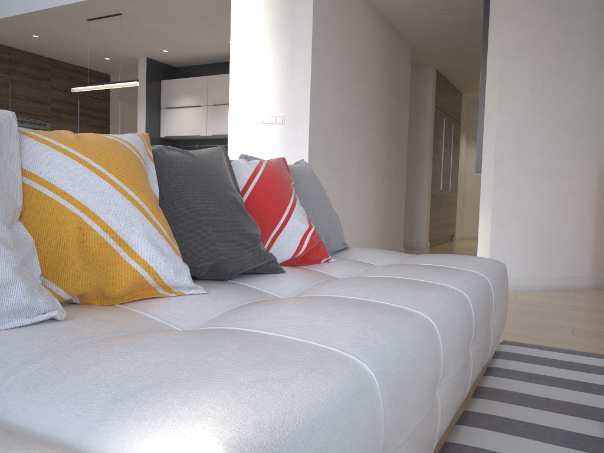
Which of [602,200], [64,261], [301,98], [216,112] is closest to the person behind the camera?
[64,261]

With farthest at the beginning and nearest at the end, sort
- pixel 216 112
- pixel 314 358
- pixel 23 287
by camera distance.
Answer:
pixel 216 112
pixel 23 287
pixel 314 358

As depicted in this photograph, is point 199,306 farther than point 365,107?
No

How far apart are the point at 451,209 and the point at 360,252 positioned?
662cm

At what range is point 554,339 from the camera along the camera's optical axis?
2625 millimetres

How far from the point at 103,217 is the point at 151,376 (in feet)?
1.75

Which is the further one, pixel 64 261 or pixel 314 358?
pixel 64 261

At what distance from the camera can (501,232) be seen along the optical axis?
398 centimetres

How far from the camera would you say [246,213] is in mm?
1553

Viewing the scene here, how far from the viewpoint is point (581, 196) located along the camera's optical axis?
4.18 m

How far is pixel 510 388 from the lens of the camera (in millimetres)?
1873

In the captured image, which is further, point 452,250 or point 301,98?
point 452,250

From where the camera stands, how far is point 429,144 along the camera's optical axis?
713cm

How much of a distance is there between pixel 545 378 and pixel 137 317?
162 centimetres

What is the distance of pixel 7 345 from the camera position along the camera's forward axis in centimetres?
80

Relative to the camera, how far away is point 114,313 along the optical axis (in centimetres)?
104

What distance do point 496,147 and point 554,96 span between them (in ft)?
2.16

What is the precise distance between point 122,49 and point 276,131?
146 inches

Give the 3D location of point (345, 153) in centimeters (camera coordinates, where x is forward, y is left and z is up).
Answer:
(460, -38, 64)

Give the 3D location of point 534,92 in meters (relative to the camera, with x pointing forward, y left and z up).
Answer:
(3.99, -1.77, 1.02)

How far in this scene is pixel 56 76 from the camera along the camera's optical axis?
24.3 feet

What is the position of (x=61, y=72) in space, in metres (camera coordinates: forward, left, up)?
(7.47, 3.44, 2.20)

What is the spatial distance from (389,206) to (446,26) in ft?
6.44
